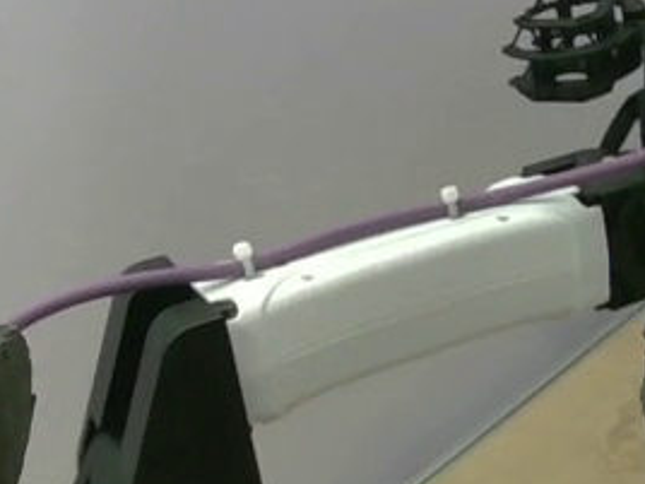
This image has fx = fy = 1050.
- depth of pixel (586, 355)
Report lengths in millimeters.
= 899
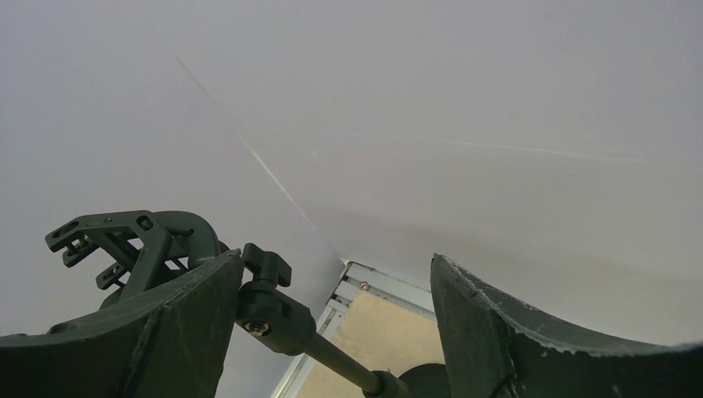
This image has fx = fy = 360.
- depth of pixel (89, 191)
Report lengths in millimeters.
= 279
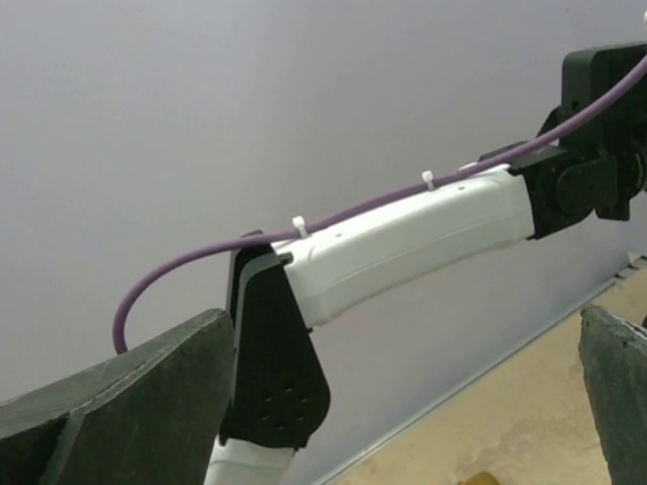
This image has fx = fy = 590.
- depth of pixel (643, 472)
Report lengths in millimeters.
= 99
